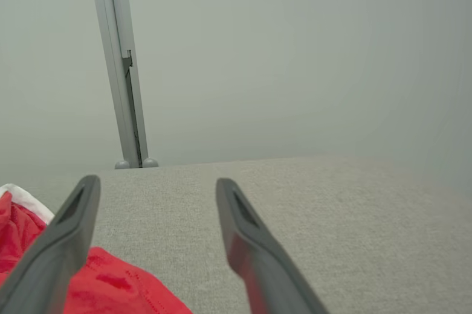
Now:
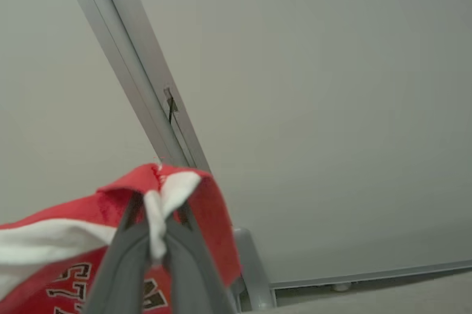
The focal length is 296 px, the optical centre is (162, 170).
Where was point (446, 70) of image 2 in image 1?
[289, 66]
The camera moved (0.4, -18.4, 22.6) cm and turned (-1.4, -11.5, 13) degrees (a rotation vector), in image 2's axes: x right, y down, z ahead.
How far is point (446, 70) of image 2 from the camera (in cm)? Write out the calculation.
Match in image 1: (289, 66)
Lens distortion: too large to triangulate
Depth ≈ 31.7 cm
